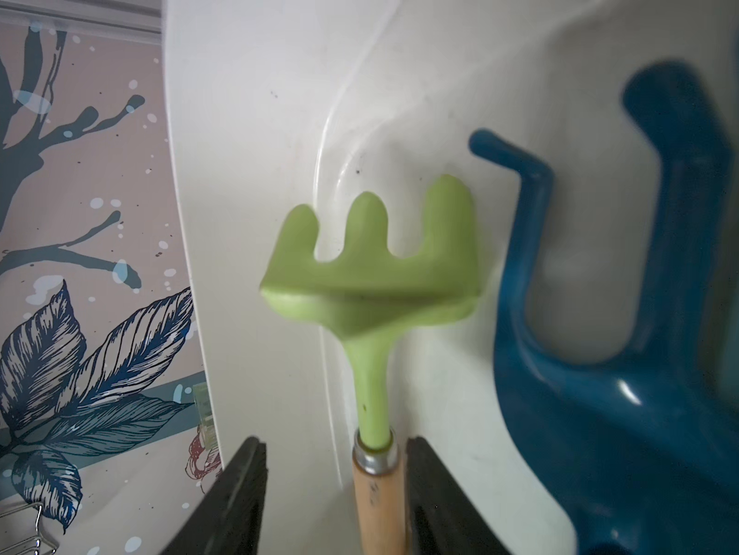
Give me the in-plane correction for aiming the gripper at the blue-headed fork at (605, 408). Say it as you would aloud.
right six centimetres; up three centimetres
